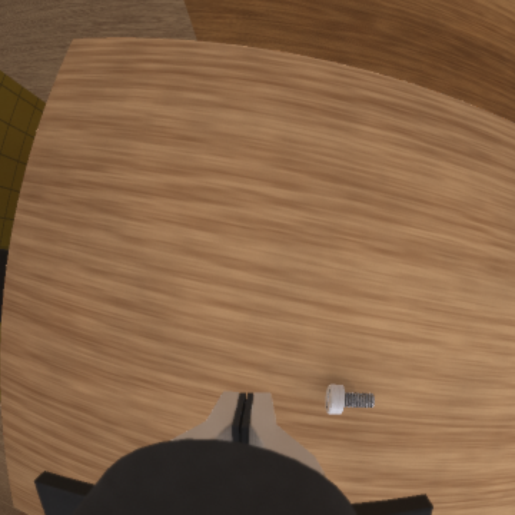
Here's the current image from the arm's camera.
Query: Are my finger tips less than 160 millimetres off from the bolt at (342, 398)?
(A) No
(B) Yes
Result: B
Query: Which direction, left or right, aligns the end effector with the point at (153, 140)?
(A) left
(B) right
Result: A
Query: Is the target, the point at (424, 155), left or right of where the fingers are?
(A) left
(B) right
Result: B
Query: How far in front of the tool tip does the point at (75, 392) sit along the gripper's pointing direction, ignoring sideways offset?
(A) 125 millimetres
(B) 72 millimetres
Result: A
Query: The point at (424, 155) - up or down from the gripper axis in the wrist image?
(A) up
(B) down
Result: A
